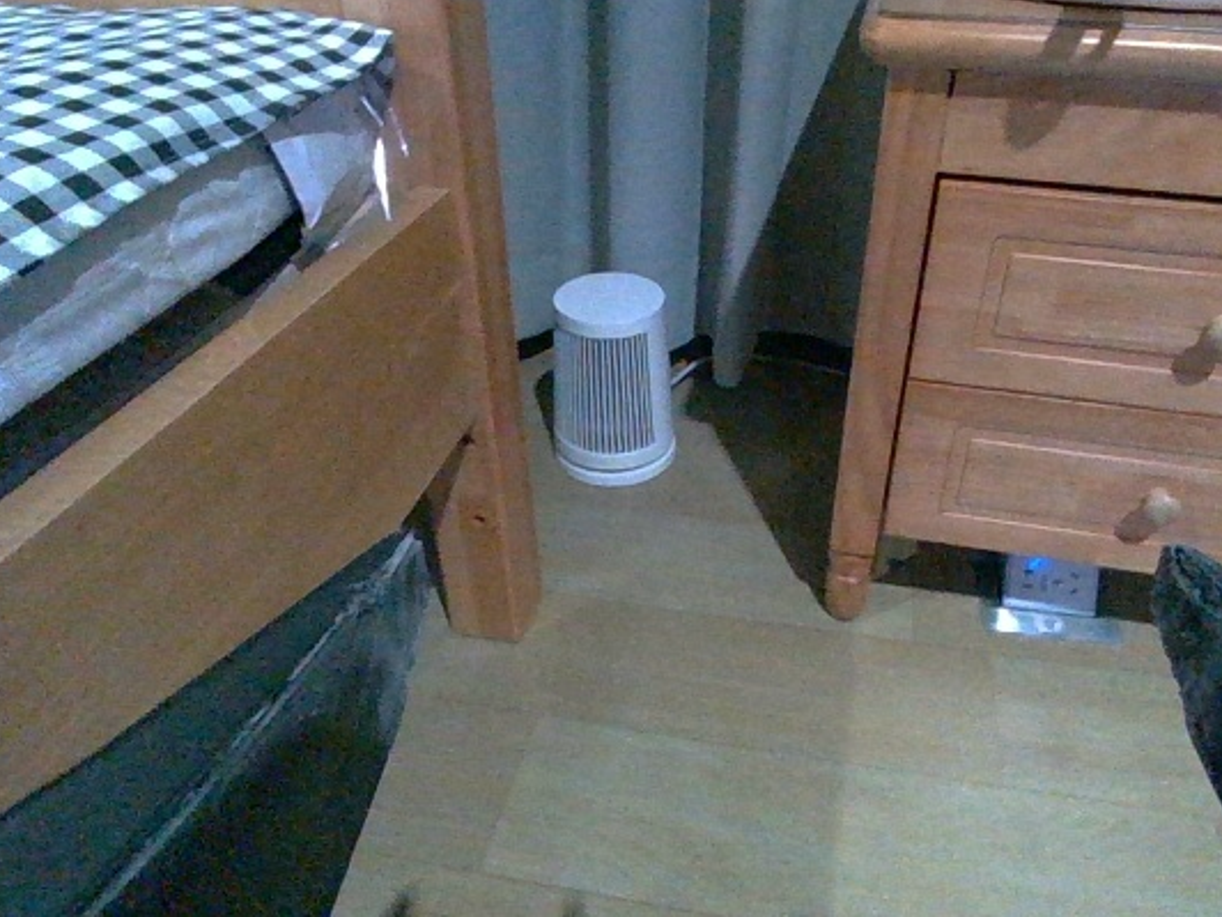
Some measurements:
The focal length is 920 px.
Longest visible extent of the small white ribbed heater?
8.6 inches.
Find the true width of the small white ribbed heater.
4.5 inches.
Where along the depth axis is the checked cover, counting from the camera?
13.4 inches.
I want to know how far the small white ribbed heater is from the camera.
35.0 inches.
